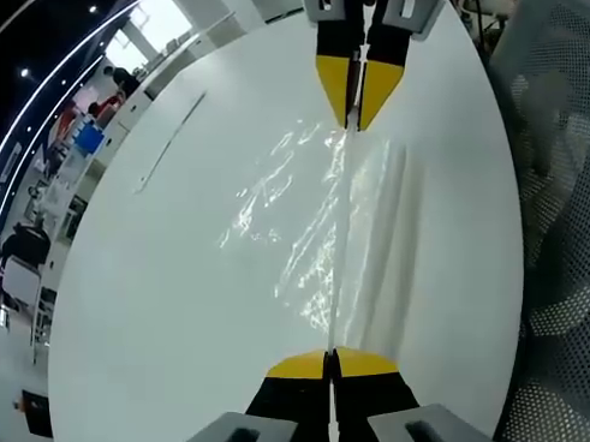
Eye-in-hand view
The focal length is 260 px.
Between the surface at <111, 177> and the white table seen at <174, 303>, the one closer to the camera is the white table seen at <174, 303>.
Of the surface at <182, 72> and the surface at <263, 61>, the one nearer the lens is the surface at <263, 61>.
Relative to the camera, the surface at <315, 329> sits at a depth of 174 millimeters.
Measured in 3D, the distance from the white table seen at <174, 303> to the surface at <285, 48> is 557 millimeters.
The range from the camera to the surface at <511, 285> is 119 millimeters.
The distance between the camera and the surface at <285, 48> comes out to 496 millimeters.
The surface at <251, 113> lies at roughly 379 millimeters from the camera.
